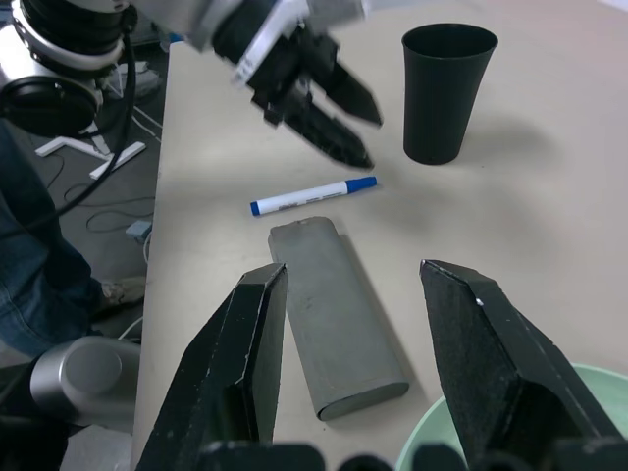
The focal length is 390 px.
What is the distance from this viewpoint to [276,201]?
1.203 ft

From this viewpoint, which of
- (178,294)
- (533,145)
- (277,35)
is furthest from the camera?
(533,145)

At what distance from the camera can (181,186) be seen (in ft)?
1.34

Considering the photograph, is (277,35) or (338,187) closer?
(277,35)

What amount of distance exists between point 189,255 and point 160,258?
2.6 cm

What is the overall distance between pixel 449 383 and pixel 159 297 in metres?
0.28

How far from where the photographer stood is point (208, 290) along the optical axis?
314 millimetres

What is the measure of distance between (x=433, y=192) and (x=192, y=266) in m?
0.23

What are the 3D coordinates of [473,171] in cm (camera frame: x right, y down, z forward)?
(16.3, -6.5, 38.3)

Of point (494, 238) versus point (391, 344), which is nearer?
point (391, 344)

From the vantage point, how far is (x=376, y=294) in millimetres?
297

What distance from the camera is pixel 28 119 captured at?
28.9 centimetres

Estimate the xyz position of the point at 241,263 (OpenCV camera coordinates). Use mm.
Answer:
(-58, 23, 331)

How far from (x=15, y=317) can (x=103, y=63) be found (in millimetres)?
723

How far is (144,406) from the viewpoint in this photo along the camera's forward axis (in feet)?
0.82

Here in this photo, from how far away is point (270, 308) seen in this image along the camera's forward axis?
0.08 meters

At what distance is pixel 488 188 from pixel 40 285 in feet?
2.87

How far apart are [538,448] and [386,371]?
17.4 cm

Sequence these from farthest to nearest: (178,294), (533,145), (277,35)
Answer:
(533,145)
(178,294)
(277,35)

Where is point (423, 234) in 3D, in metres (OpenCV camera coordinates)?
(0.098, -0.002, 0.333)

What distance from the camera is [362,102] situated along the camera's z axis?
0.31 meters

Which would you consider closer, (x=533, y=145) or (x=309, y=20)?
(x=309, y=20)

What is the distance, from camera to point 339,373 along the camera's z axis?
0.23m
